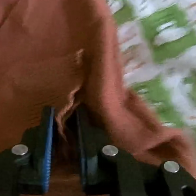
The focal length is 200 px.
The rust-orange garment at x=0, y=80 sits 17.7 cm from the camera.
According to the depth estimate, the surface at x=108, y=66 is 12.1 cm from the camera.
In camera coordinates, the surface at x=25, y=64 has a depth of 16.7 cm.
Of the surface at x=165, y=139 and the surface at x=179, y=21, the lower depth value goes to the surface at x=165, y=139.
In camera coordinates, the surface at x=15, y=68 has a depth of 17.1 cm.
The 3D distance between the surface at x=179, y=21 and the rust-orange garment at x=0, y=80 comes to 16.6 cm.
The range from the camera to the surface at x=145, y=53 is 14.1 cm.
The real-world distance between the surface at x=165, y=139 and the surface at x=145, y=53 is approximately 6.7 cm.
